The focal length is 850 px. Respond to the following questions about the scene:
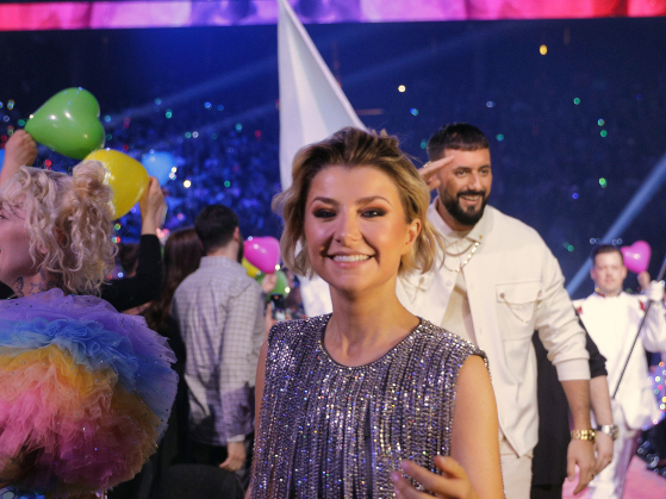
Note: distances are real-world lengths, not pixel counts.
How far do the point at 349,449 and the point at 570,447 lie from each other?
1.88 m

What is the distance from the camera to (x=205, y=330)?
13.9 feet

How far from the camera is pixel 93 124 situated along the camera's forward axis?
12.8 feet

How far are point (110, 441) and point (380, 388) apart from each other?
0.72 meters

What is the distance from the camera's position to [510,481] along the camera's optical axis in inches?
109

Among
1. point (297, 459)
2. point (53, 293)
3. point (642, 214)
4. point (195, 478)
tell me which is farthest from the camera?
point (642, 214)

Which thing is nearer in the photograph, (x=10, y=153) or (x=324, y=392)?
(x=324, y=392)

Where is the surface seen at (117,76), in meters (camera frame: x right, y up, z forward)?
(-3.86, 3.08, 15.59)

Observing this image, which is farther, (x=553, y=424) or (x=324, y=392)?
(x=553, y=424)

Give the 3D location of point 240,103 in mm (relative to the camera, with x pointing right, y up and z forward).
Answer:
(-1664, 2622, 15530)

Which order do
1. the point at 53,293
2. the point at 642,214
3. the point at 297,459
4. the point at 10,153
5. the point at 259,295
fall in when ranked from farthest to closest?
1. the point at 642,214
2. the point at 259,295
3. the point at 10,153
4. the point at 53,293
5. the point at 297,459

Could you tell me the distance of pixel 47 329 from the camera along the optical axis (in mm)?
1783

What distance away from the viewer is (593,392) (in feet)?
11.1

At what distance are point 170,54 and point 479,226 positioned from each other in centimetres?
1348

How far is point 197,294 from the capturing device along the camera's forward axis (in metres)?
4.28

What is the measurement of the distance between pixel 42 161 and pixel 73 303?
36.7ft

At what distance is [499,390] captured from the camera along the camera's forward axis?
2834 millimetres

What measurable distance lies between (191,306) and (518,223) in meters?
1.85

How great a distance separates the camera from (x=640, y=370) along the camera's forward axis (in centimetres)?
546

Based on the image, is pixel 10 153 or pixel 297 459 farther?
pixel 10 153

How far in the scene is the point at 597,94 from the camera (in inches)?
589

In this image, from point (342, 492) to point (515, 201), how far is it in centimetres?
1364

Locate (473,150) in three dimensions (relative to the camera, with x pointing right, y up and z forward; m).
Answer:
(0.49, 0.34, 2.98)
